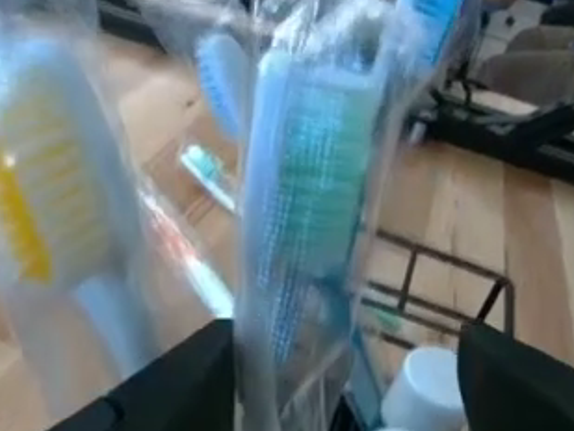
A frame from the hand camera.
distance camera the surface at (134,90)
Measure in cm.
Around 51.8 cm.

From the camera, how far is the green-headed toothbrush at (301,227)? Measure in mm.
Estimated at 99 mm.

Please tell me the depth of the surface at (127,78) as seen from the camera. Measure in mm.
About 532 mm from the camera.

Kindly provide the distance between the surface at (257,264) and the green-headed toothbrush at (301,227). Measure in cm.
Approximately 0.9 cm.

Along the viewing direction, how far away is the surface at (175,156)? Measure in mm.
Roughly 440 mm.

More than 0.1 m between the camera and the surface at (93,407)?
no

